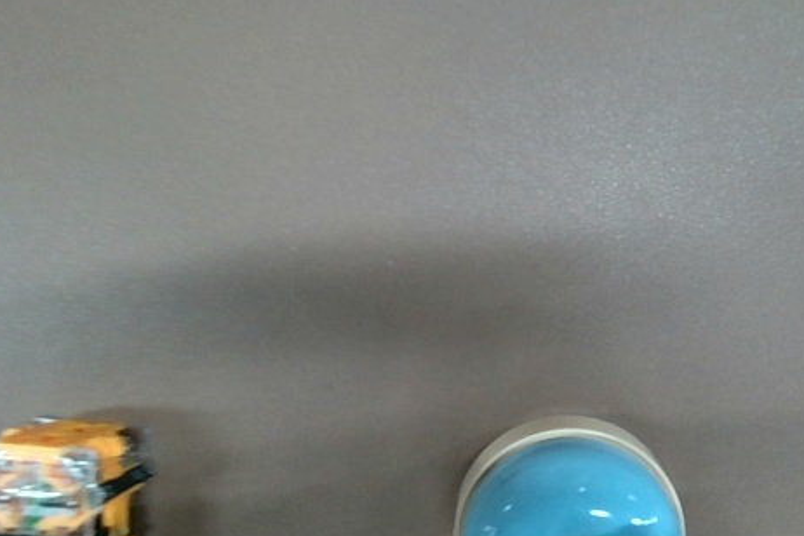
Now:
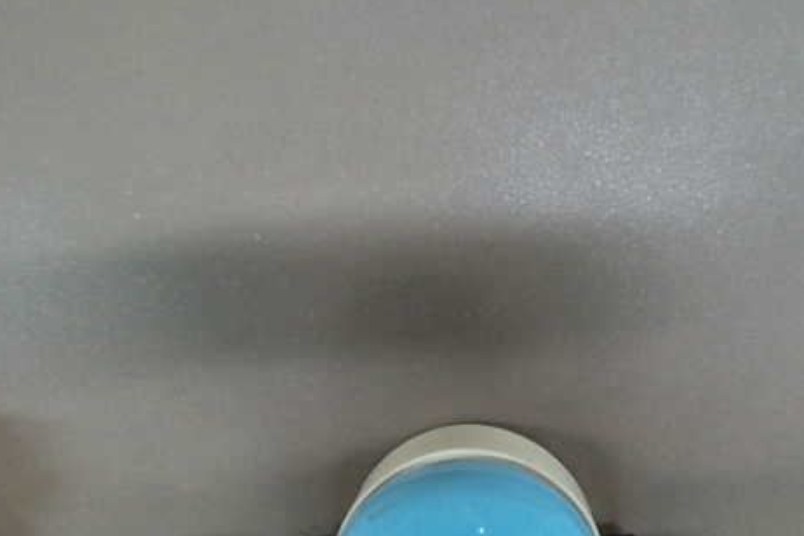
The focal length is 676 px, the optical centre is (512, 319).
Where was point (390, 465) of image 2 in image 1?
[502, 444]
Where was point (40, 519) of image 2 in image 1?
[216, 495]
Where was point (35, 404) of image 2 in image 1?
[213, 403]
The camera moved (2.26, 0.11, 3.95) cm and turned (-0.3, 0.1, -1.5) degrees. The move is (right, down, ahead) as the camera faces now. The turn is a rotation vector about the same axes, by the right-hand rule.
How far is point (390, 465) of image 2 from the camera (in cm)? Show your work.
Match in image 1: (502, 444)
Lens distortion: small
Without the rotation = (502, 444) rotated by (0.3, -0.1, 1.5) degrees = (498, 440)
Shift in x = 498 − 390 = 108 px
Pixels from centre = 498 − 512 = -14 px
Depth = (focal length × move right − pixels from centre × move ahead) / shift = (676 × 2.26 − (-14) × 3.95) / 108 = (1527.76 − (-55.3)) / 108 = 1583.06 / 108 = 14.7 cm
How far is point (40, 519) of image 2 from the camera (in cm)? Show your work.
Match in image 1: (216, 495)
Lens distortion: small
Without the rotation = (216, 495) rotated by (0.3, -0.1, 1.5) degrees = (211, 484)
Shift in x = 211 − 40 = 171 px
Pixels from centre = 211 − 512 = -301 px
Depth = (focal length × move right − pixels from centre × move ahead) / shift = (676 × 2.26 − (-301) × 3.95) / 171 = (1527.76 − (-1188.95)) / 171 = 2716.71 / 171 = 15.9 cm
